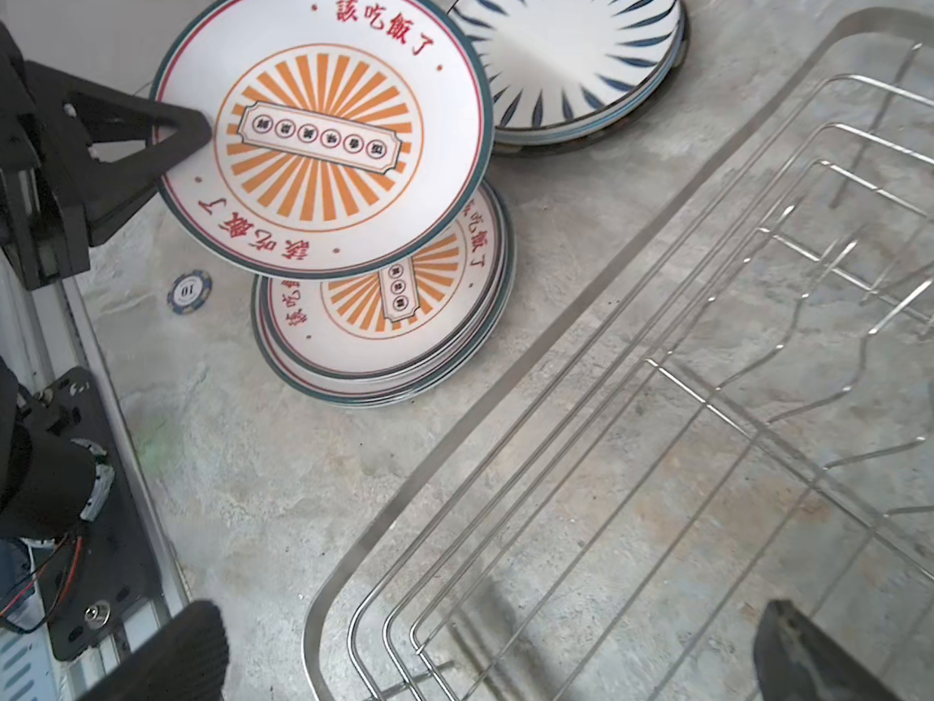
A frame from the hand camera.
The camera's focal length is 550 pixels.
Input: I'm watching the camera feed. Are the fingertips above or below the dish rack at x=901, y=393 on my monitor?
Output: below
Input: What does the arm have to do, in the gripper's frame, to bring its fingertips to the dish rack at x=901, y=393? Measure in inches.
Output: right by 9.1 inches / down by 3.3 inches / forward by 7.5 inches
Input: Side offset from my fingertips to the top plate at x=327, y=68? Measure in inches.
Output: left by 3.7 inches
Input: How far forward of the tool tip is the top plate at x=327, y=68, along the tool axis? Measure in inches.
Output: ~11.5 inches
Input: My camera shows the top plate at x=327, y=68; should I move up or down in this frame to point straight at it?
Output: up
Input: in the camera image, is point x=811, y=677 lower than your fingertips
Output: yes
